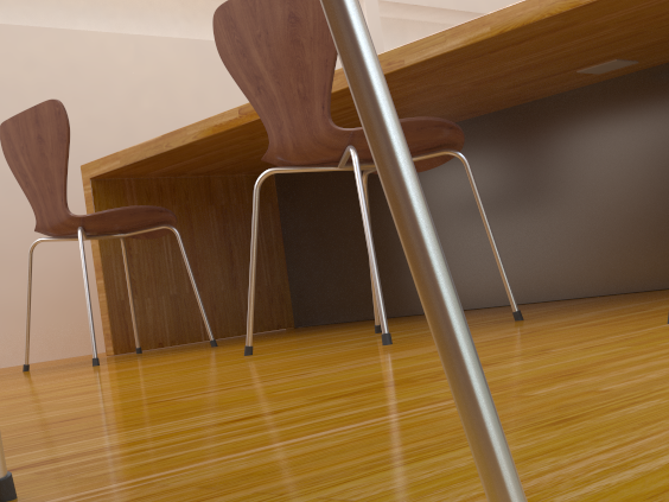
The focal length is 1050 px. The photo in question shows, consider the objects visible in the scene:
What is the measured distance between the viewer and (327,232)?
361 cm

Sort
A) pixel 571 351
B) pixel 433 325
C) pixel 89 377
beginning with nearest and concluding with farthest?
pixel 433 325, pixel 571 351, pixel 89 377

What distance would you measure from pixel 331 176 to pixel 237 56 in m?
1.51

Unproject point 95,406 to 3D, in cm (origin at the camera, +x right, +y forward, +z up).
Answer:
(-29, 130, -19)

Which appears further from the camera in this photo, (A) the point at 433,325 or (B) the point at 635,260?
(B) the point at 635,260

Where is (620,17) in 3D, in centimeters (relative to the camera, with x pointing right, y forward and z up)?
(56, 204, 45)

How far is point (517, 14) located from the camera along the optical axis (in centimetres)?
203

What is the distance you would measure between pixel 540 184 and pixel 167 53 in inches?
76.1

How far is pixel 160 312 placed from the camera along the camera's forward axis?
11.3 ft

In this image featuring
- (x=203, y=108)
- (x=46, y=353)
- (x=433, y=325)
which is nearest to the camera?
(x=433, y=325)

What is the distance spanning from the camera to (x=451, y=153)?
81.9 inches

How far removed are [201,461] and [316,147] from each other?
1340 mm

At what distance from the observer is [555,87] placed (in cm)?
274

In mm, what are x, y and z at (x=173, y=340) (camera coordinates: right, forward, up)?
(-524, 3458, -292)

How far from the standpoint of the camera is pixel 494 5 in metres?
5.65

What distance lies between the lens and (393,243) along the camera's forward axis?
11.1ft

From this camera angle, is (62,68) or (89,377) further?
(62,68)

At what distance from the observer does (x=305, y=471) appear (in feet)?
1.93

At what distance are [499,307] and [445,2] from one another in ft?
9.27

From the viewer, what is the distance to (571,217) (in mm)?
2841

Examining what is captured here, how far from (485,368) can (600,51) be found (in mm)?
1457

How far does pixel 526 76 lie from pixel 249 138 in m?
0.81

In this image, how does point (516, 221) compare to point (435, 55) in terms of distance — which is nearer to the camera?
point (435, 55)
